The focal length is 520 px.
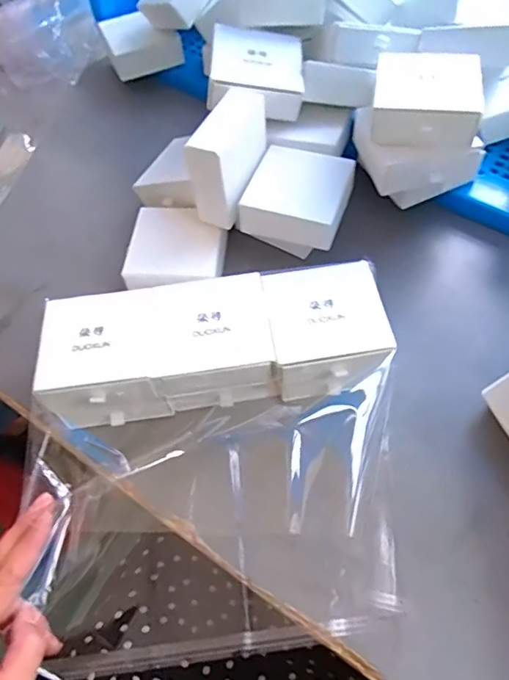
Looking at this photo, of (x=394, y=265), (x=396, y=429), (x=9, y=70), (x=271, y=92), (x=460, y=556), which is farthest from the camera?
(x=9, y=70)

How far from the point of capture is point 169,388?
0.418m

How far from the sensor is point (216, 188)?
48.4 centimetres

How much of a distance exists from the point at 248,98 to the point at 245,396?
0.921 feet

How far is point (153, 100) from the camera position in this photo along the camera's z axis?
716mm

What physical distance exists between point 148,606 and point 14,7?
2.672ft

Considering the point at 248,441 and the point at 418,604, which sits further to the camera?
the point at 248,441

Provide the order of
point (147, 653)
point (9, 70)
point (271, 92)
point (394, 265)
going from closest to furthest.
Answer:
point (147, 653), point (271, 92), point (394, 265), point (9, 70)

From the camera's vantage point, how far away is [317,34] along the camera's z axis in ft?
1.934

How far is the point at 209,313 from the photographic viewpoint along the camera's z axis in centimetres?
42.9

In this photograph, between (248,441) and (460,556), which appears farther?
(248,441)

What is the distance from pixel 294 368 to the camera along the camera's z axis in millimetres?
405

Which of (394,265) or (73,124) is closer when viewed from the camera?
(394,265)

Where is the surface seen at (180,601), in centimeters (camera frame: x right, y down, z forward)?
(-8.2, 28.7, 57.3)

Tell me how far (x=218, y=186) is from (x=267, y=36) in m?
0.190

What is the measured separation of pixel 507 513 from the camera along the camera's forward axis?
39.1 centimetres

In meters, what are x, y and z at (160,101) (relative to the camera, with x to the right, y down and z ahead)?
(-0.130, -0.328, 0.717)

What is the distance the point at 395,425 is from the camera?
0.437 meters

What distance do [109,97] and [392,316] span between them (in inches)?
19.78

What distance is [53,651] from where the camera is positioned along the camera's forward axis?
34.3 centimetres

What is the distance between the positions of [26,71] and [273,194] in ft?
1.672

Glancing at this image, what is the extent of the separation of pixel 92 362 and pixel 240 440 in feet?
0.463

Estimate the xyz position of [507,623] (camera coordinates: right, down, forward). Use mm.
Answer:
(175, 197, 361)
